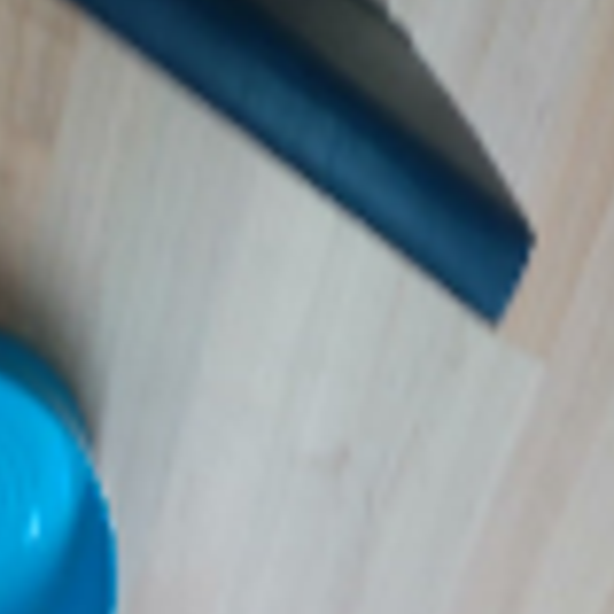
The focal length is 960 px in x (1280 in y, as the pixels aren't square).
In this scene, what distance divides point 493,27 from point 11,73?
0.580 ft

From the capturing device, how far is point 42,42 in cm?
34.1

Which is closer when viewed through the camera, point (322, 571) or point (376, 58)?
point (376, 58)

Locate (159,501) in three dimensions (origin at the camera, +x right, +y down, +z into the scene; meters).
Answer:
(-0.060, 0.059, 0.389)

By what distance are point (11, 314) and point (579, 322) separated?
22.2 centimetres

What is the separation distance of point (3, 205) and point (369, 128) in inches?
8.03

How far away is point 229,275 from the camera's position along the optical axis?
14.52 inches

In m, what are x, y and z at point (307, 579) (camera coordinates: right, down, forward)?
(0.000, 0.085, 0.404)

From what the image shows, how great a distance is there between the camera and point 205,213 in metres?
0.362

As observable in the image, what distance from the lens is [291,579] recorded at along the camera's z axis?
1.323ft

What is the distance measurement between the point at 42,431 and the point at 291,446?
9.8 cm

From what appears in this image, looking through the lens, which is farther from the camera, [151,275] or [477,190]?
[151,275]

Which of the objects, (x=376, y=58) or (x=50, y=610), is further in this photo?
(x=50, y=610)

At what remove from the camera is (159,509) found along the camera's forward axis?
0.390 meters

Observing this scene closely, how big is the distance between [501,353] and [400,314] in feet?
0.141

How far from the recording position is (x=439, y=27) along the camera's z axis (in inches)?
13.95

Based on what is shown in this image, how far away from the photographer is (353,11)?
0.287 metres

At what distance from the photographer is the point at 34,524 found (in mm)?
387

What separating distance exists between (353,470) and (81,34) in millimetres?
166

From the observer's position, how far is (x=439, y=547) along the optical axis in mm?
406

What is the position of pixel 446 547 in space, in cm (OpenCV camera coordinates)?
(5.9, 7.6, 40.6)
